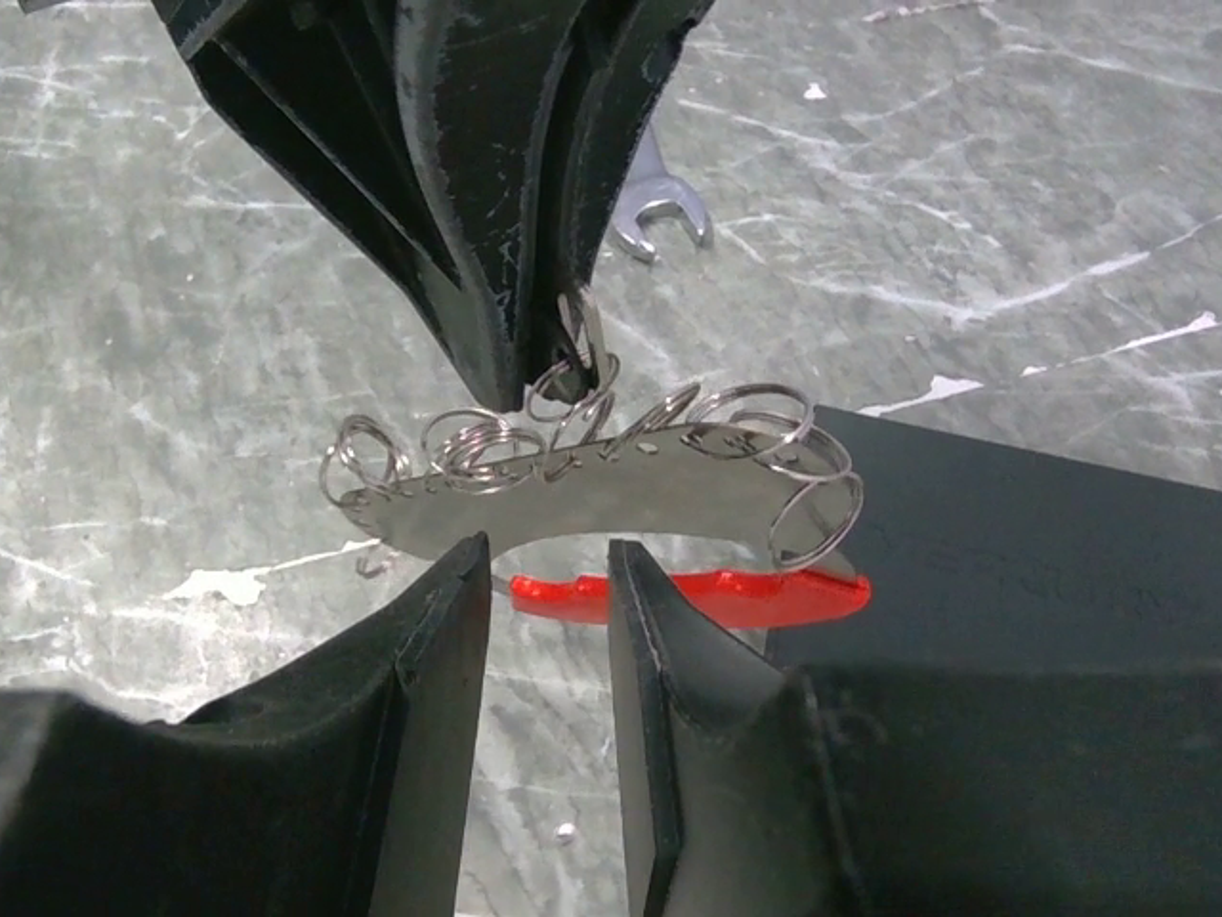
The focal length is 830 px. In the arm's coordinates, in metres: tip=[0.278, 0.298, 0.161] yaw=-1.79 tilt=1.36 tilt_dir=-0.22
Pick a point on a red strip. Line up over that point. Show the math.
Red strip: at (795, 600)
Spot straight below the gripper: (572, 719)
Offset right in the image ≈ 0.053 m
Offset up in the image ≈ 0.006 m
Image right, in the arm's axes = (cos(yaw), sin(yaw)) = (cos(-1.79), sin(-1.79)) = (-0.217, -0.976)
Image up, in the arm's axes = (-sin(yaw), cos(yaw)) = (0.976, -0.217)
Move = offset right × image right + offset up × image up = 0.053 × (-0.217, -0.976) + 0.006 × (0.976, -0.217) = (-0.006, -0.053) m
New position = tip + move = (0.278, 0.298) + (-0.006, -0.053) = (0.272, 0.245) m
Length of the move = √((-0.006)² + (-0.053)²) = 0.053 m
Lined up to begin with (within 0.02 m)? 0.053 ≥ 0.02, so no
